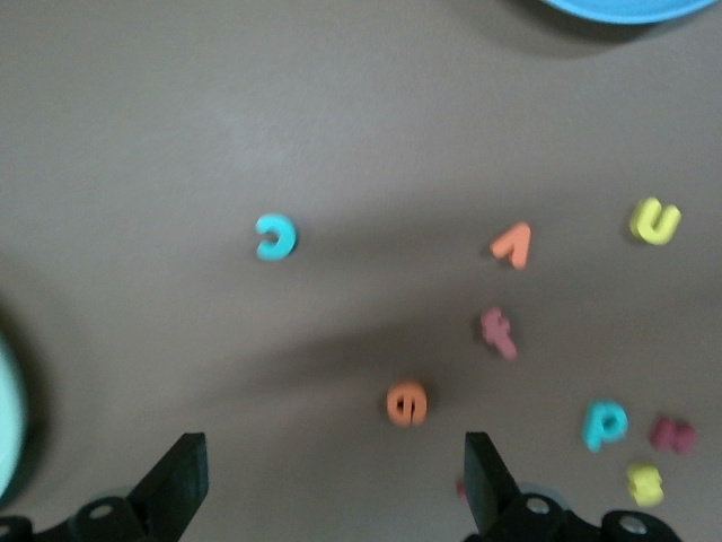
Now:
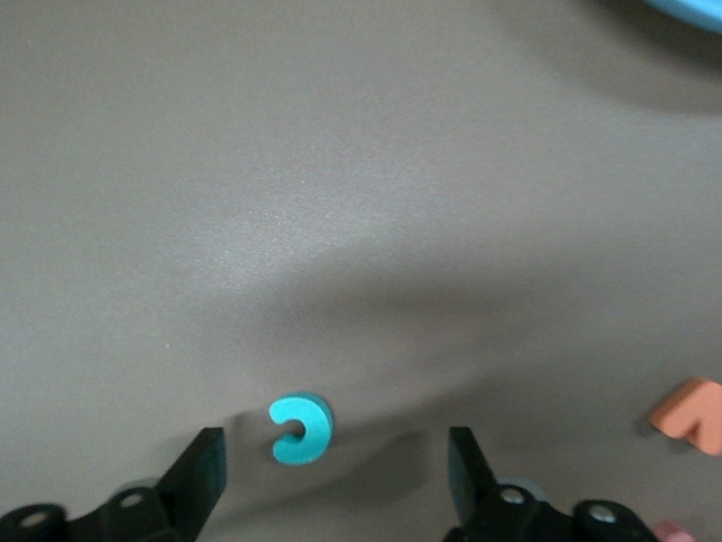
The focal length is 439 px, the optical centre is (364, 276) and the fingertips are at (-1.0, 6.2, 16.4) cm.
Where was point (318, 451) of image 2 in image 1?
[285, 252]
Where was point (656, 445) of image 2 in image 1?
[490, 262]
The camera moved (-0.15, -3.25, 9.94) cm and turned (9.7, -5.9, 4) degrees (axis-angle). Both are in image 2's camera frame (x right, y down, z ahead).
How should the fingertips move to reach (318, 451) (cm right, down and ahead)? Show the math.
Same point in image 1: (285, 252)
Lens distortion: small
Without the rotation = (285, 252) rotated by (-9.7, 5.9, -4) degrees = (332, 330)
Parallax in y = 330 - 451 = -121 px
Pixels from centre = 330 - 276 = 54 px
Depth = (focal length * move down - pixels from centre * move ahead) / parallax = (439 * (-3.25) - 54 * 9.94) / (-121) = (-1426.75 - 536.76) / (-121) = -1963.51 / (-121) = 16.2 cm
Right of the camera = (x - centre x) * depth / focal length = (318 - 364) * 16.2 / 439 = -1.7 cm
Down from the camera = (y - centre y) * depth / focal length = (451 - 276) * 16.2 / 439 = 6.5 cm
From the fingertips = (right, down, depth) - fingertips = (-1.7, 6.5, 16.2) - (-1.0, 6.2, 16.4) = (-0.7, 0.3, -0.2) cm
Between the fingers? yes
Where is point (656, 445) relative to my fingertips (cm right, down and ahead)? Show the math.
Same point in image 1: (490, 262)
Lens distortion: small
Without the rotation = (490, 262) rotated by (-9.7, 5.9, -4) degrees = (543, 327)
Parallax in y = 327 - 445 = -118 px
Pixels from centre = 327 - 276 = 51 px
Depth = (focal length * move down - pixels from centre * move ahead) / parallax = (439 * (-3.25) - 51 * 9.94) / (-118) = (-1426.75 - 506.94) / (-118) = -1933.69 / (-118) = 16.4 cm
Right of the camera = (x - centre x) * depth / focal length = (656 - 364) * 16.4 / 439 = 10.9 cm
Down from the camera = (y - centre y) * depth / focal length = (445 - 276) * 16.4 / 439 = 6.3 cm
From the fingertips = (right, down, depth) - fingertips = (10.9, 6.3, 16.4) - (-1.0, 6.2, 16.4) = (11.9, 0.1, 0.0) cm
Between the fingers? no
